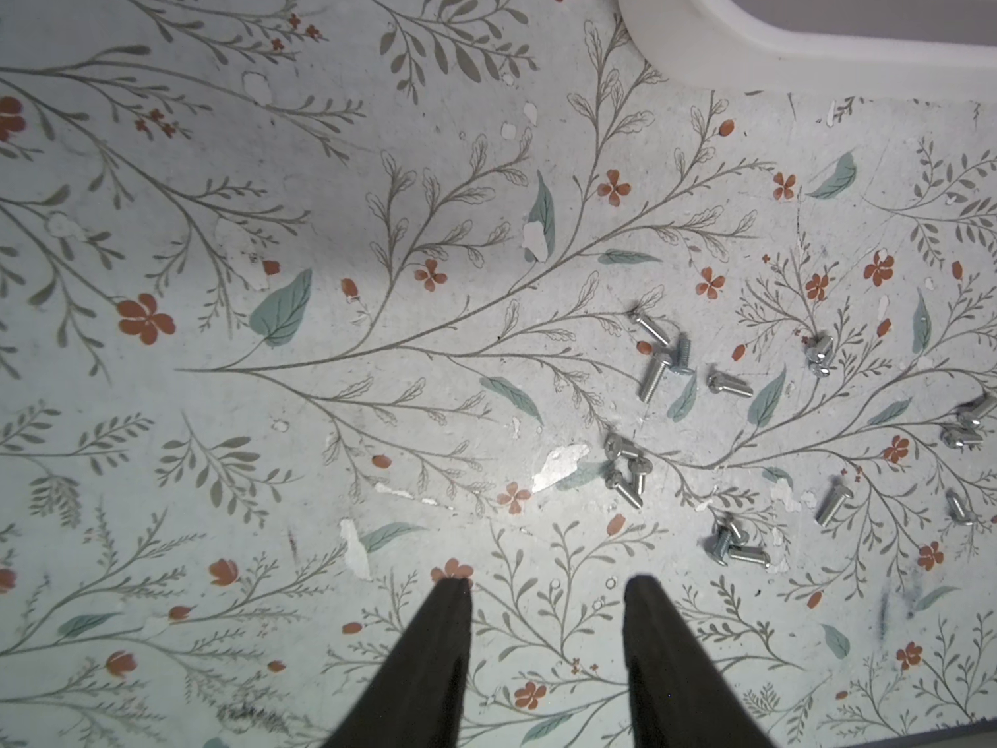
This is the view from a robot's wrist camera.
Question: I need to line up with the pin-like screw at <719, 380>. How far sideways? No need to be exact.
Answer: Right 8 cm.

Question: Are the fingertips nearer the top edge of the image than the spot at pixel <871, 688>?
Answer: Yes.

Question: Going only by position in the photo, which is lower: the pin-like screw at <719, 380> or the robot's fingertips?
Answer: The robot's fingertips.

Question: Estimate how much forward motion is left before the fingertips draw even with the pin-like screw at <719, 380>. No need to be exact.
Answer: About 12 cm.

